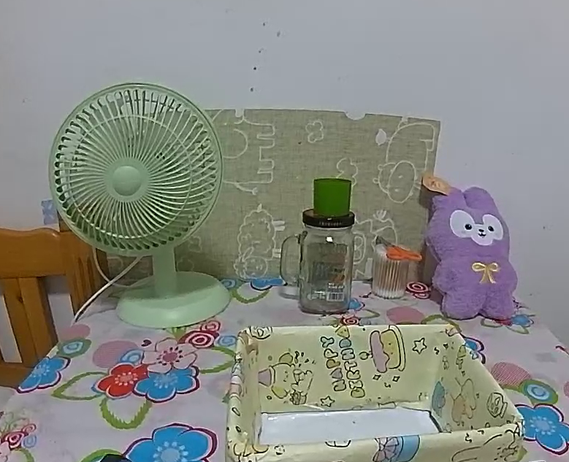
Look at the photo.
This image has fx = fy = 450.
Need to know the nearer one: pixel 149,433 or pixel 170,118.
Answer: pixel 149,433
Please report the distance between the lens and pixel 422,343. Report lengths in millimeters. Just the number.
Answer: 381
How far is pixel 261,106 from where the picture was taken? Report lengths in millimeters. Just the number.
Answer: 699
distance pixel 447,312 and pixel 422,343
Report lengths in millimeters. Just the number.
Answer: 266
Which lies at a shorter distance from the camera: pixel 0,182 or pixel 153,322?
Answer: pixel 153,322
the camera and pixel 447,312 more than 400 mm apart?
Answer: yes
